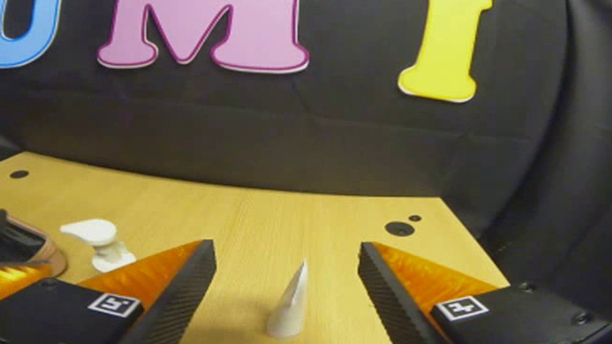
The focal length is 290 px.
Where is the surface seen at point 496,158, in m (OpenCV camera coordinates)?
(0.485, -0.026, 0.596)

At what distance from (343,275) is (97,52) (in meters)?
0.63

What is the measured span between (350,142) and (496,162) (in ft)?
1.34

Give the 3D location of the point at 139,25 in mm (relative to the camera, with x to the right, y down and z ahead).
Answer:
(-291, -289, 371)

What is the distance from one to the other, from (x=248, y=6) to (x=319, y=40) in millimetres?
137

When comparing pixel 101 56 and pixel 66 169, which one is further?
pixel 66 169

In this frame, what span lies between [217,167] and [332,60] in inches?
12.95

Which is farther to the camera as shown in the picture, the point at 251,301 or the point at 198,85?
the point at 198,85

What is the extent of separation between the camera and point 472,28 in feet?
1.36

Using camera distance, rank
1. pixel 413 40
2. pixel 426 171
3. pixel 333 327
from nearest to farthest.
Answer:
pixel 333 327, pixel 413 40, pixel 426 171

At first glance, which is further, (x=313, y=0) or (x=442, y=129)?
(x=442, y=129)

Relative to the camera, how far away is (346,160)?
579 millimetres

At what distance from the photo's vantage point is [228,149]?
21.51 inches

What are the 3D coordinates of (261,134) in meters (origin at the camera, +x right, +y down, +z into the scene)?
(-0.084, -0.080, 0.530)

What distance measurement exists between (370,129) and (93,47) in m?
0.58

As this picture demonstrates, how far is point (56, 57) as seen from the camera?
1.198ft

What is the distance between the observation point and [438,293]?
9.1 cm

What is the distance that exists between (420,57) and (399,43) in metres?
0.05

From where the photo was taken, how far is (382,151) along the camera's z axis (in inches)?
22.41

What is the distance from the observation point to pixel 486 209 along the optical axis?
0.70m

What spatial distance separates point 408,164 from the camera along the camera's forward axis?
59.4 centimetres

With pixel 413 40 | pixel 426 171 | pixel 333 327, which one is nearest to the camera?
pixel 333 327

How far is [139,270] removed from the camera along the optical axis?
10.3cm
